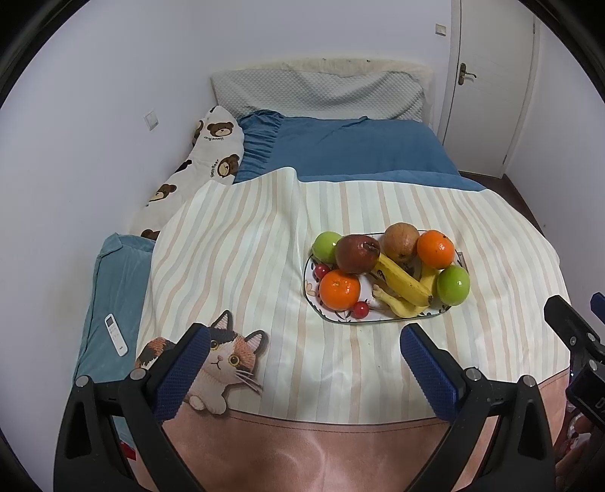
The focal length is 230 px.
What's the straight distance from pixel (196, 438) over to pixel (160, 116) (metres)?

1.280

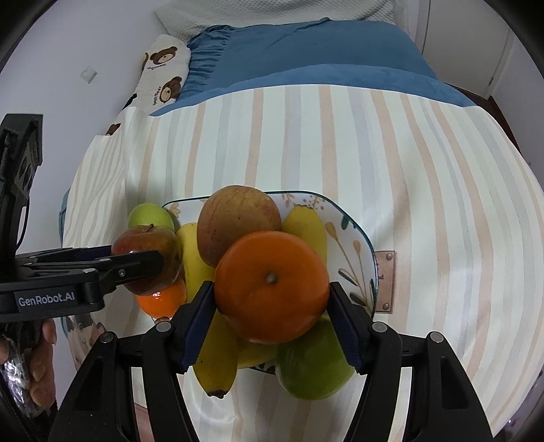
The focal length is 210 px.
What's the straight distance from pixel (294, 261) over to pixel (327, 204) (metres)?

0.074

